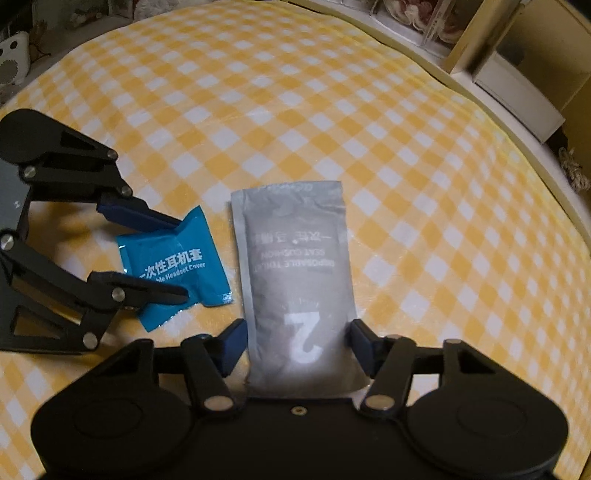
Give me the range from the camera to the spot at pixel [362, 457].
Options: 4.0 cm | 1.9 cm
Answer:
4.0 cm
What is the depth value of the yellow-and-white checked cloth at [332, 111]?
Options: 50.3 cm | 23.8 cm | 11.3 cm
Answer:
23.8 cm
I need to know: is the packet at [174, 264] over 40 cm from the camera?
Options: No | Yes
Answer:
No
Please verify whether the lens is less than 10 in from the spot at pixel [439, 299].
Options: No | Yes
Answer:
Yes
